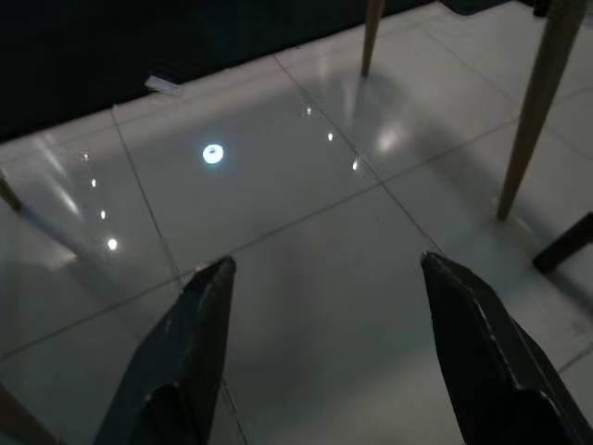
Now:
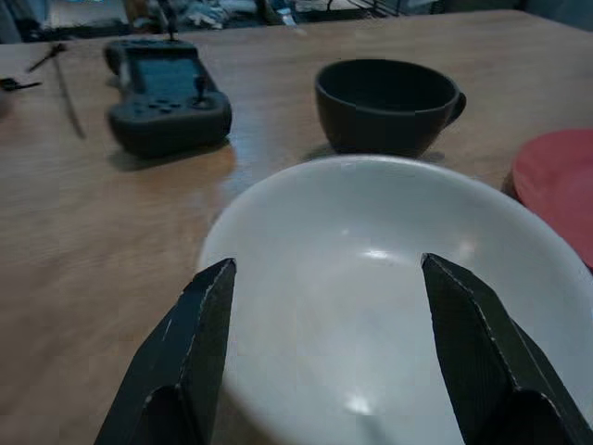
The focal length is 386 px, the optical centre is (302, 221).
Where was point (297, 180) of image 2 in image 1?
out of view
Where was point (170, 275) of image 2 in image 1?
out of view
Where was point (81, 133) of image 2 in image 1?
out of view
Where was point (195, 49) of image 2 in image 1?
out of view
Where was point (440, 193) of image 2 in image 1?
out of view
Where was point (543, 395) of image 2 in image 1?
on the gripper
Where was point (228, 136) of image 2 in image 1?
out of view
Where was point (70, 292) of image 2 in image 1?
out of view
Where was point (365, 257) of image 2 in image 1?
out of view
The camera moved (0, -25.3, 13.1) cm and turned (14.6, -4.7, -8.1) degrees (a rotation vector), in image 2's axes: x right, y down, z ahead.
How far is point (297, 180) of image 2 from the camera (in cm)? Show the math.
In image 1: out of view, so can't triangulate
Depth by eye ≈ 20.6 cm
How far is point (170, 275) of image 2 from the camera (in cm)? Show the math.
In image 1: out of view, so can't triangulate
Depth by eye ≈ 20.5 cm
